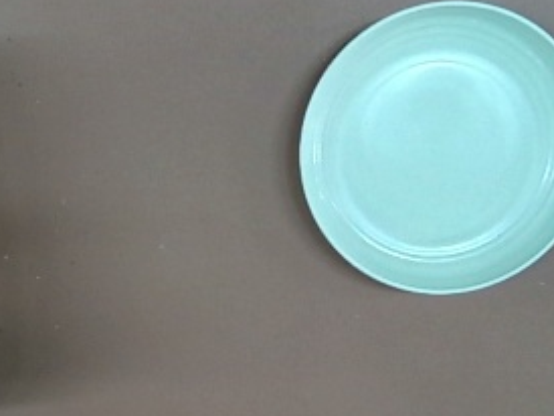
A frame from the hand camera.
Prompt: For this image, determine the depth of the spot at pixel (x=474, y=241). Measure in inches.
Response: 22.5 inches.

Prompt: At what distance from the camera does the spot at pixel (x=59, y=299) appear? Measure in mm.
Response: 565 millimeters.

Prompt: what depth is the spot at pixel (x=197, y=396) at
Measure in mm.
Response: 586 millimeters.

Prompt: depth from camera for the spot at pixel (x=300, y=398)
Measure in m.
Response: 0.592 meters.

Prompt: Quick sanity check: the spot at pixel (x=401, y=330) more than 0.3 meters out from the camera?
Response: Yes.

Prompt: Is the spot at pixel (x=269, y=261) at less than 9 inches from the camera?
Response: No.

